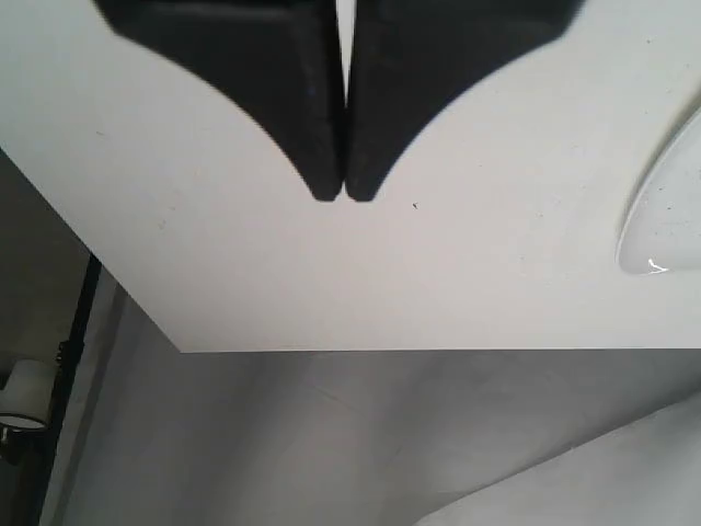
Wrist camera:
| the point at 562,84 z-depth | 32.5 centimetres |
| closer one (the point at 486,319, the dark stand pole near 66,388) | The point at 486,319 |
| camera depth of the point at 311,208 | 43.3 centimetres |
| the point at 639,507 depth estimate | 76.5 centimetres |
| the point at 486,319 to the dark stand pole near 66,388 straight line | 60.0 centimetres |
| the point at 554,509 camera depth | 77.3 centimetres |
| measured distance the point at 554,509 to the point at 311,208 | 60.2 centimetres |
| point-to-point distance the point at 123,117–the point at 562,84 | 27.8 centimetres |
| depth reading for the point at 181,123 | 35.9 centimetres |
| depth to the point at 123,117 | 35.7 centimetres |
